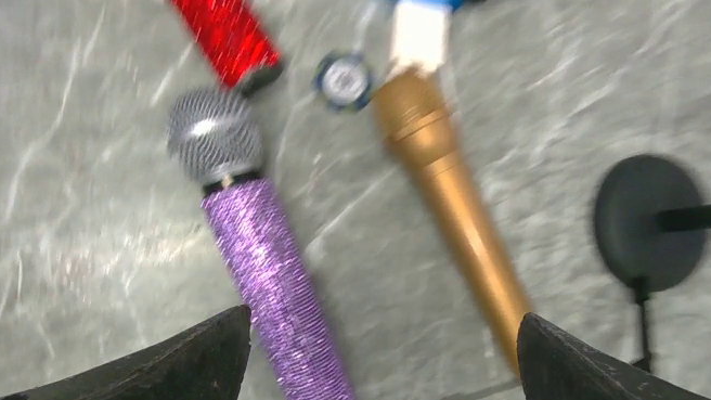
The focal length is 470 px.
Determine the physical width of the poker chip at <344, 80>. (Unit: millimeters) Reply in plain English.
In reality, the poker chip at <344, 80> is 39 millimeters wide.
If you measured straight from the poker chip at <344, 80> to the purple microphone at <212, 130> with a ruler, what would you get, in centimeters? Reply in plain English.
A straight line from the poker chip at <344, 80> to the purple microphone at <212, 130> would be 10.2 centimeters long.
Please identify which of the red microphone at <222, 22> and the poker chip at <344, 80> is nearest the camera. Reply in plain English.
The red microphone at <222, 22> and the poker chip at <344, 80> differ in depth, and the closer of them is the red microphone.
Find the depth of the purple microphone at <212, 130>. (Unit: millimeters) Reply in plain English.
The depth of the purple microphone at <212, 130> is 245 millimeters.
